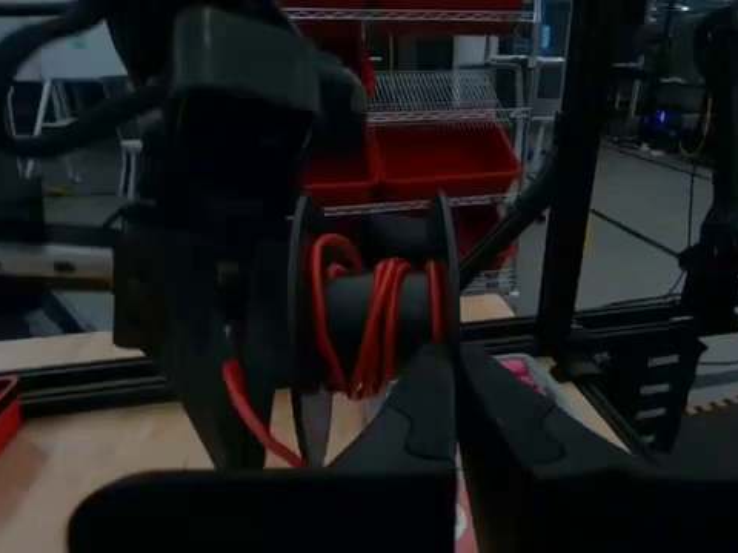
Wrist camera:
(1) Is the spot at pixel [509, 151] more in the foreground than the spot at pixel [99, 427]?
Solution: No
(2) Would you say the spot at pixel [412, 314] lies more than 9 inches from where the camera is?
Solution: No
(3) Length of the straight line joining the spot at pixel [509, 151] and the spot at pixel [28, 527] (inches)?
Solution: 75.1 inches
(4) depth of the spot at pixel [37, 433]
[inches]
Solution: 21.2 inches
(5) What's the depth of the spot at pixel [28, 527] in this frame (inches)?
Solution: 17.0 inches
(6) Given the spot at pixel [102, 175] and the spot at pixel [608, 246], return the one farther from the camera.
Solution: The spot at pixel [102, 175]
